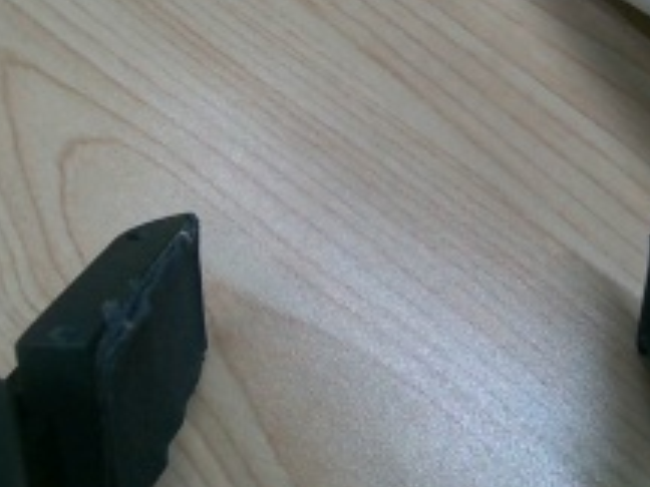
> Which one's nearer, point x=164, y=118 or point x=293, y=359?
point x=293, y=359
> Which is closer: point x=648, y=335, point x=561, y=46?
point x=648, y=335
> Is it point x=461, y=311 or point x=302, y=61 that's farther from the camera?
point x=302, y=61
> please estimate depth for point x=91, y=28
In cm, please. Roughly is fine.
approx. 14 cm
